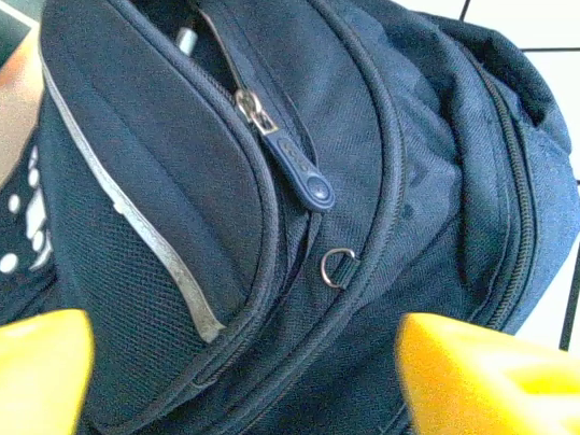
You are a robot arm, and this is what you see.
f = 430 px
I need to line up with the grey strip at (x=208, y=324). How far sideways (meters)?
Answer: left 0.010
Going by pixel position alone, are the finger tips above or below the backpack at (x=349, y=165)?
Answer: below
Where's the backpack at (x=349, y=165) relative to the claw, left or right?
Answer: right
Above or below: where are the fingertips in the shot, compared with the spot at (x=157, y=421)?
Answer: above
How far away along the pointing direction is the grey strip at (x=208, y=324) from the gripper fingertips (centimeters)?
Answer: 2.6
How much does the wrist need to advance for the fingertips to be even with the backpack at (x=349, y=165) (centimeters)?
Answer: 7.0
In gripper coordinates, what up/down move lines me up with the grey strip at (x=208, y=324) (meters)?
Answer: down 0.022
